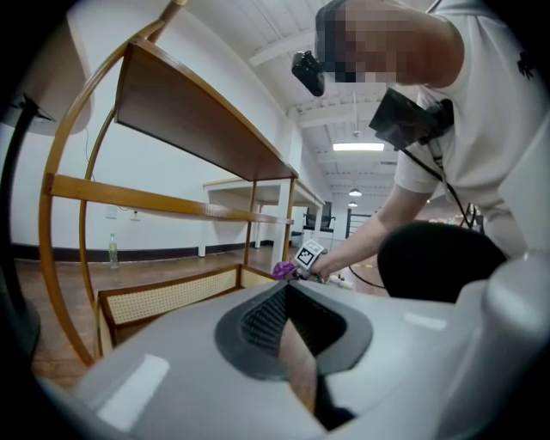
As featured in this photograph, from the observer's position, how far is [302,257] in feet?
1.423

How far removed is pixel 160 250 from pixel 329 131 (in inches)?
166.27

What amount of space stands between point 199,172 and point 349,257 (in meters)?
1.304

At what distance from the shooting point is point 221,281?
1.903 feet

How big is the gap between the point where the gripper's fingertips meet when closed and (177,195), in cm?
120.5

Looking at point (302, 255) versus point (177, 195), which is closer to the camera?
point (302, 255)

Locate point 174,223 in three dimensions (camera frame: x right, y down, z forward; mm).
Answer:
(-890, 48, 972)

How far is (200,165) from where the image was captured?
1.067 m

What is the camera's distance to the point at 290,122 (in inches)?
86.33

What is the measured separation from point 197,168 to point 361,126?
3.742 metres

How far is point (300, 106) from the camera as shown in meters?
2.248

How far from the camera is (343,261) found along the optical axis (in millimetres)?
384

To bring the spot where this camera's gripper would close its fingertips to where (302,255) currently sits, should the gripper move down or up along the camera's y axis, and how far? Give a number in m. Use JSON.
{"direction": "down", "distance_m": 0.077}

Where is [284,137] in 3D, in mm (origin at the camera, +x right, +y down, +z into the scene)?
(148, -1528, 2228)

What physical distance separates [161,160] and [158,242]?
2.210ft

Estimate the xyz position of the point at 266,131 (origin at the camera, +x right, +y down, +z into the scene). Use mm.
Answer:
(-147, -1359, 1814)

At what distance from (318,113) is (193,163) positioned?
8.683 feet

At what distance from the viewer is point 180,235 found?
1032 mm

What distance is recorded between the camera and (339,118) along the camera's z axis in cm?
206.0

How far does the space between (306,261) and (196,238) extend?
117.6 centimetres

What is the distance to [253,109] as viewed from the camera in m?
1.463
